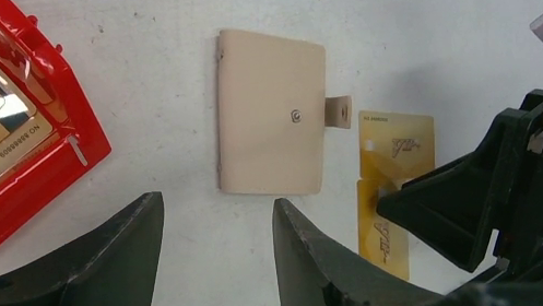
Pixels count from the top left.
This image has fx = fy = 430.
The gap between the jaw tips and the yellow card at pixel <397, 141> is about 25 cm.
